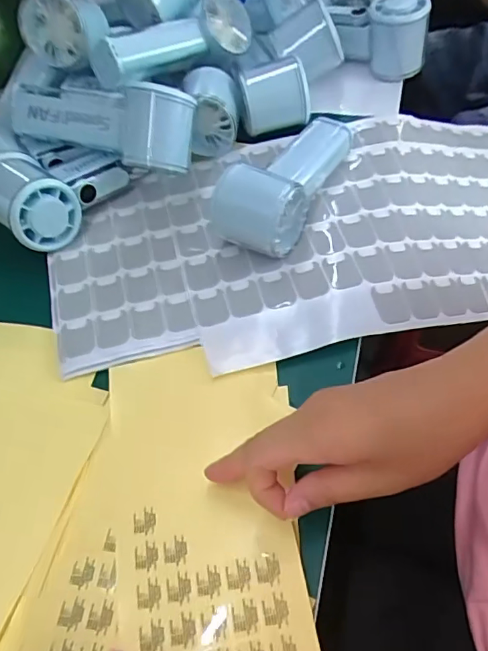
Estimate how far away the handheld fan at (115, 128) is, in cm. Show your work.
Endpoints: (11, 110), (192, 132)
Physical size ≈ 15.3 cm
Size in the image = sqrt((192 - 11)^2 + (132 - 110)^2) = 182 px
Focal length ≈ 510 px
Distance from the camera = focal length * physical size / size in the image = 510 * 15.3 / 182 = 42.9 cm
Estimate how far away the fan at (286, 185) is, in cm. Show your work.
Endpoints: (325, 117), (248, 249)
Physical size ≈ 12.5 cm
Size in the image = sqrt((325 - 248)^2 + (249 - 117)^2) = 153 px
Distance from the camera = focal length * physical size / size in the image = 510 * 12.5 / 153 = 41.7 cm
